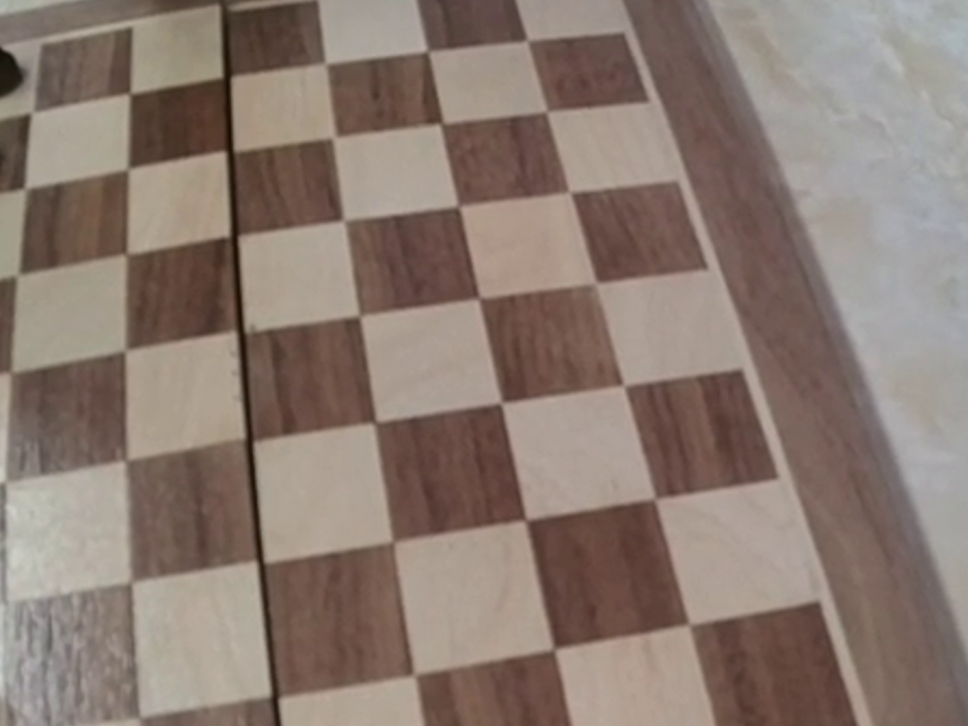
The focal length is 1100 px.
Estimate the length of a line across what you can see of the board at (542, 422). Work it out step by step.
Physical size ~ 14.4 cm
Edge pixels: (258, 474), (847, 367)
Apparent size = sqrt((847 - 258)**2 + (474 - 367)**2) = 599 px
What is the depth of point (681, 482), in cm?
25.0
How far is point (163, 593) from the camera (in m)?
0.231
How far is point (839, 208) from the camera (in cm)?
32.3
